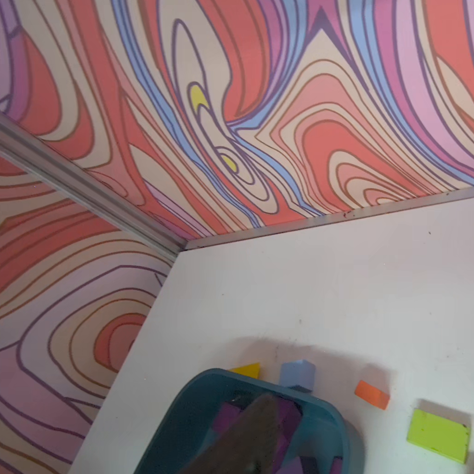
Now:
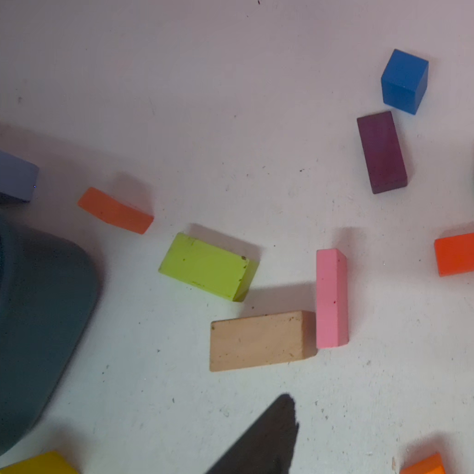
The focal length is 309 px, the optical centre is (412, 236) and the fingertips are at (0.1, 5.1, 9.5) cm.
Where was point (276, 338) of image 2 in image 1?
out of view
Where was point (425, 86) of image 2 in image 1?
out of view
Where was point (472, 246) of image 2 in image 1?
out of view
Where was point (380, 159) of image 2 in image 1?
out of view
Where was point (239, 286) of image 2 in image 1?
[466, 450]
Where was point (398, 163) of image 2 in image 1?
out of view
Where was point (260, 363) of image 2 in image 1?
out of view
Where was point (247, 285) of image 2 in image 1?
[468, 449]
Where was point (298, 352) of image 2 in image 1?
out of view
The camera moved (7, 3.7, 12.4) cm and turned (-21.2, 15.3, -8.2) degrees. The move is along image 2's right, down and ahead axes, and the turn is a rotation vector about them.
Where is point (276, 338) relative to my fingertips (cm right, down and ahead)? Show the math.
In image 1: out of view, so can't triangulate
Depth ≈ 19.9 cm
Right of the camera ≈ -8.7 cm
Down from the camera ≈ 6.1 cm
Offset = (right, down, depth) − fingertips = (-8.7, 6.1, 19.9) − (0.1, 5.1, 9.5) = (-8.8, 1.0, 10.4) cm
Would the fingertips close on that exact spot? no
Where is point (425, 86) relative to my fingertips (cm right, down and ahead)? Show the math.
In image 1: out of view, so can't triangulate
Depth ≈ 26.9 cm
Right of the camera ≈ 1.2 cm
Down from the camera ≈ -12.2 cm
Offset = (right, down, depth) − fingertips = (1.2, -12.2, 26.9) − (0.1, 5.1, 9.5) = (1.1, -17.3, 17.4) cm
Would the fingertips close on that exact spot? no
